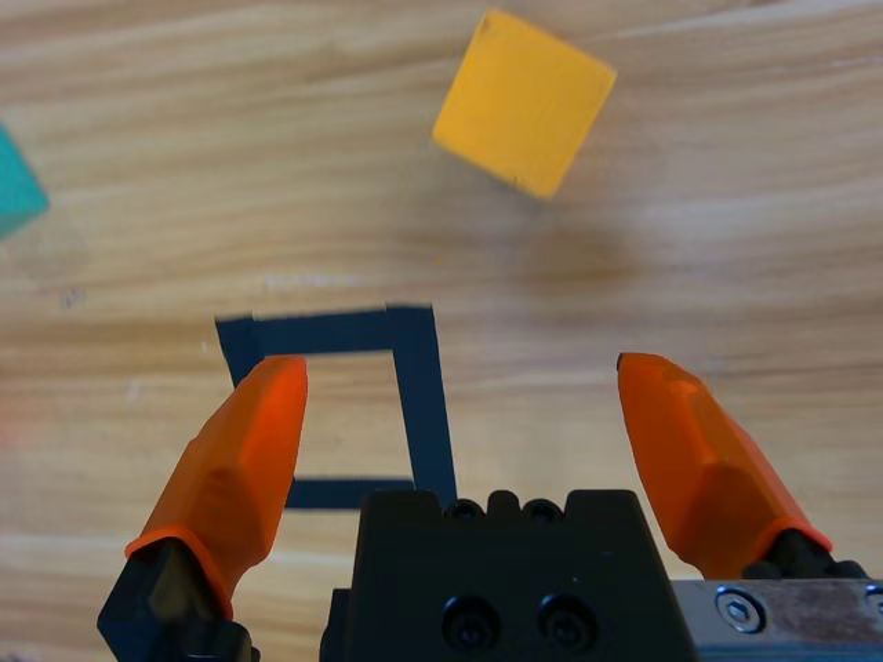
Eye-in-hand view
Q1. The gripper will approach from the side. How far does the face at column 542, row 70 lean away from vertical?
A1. Roughly 89°

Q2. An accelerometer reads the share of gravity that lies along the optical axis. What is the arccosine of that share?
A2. Roughly 23°

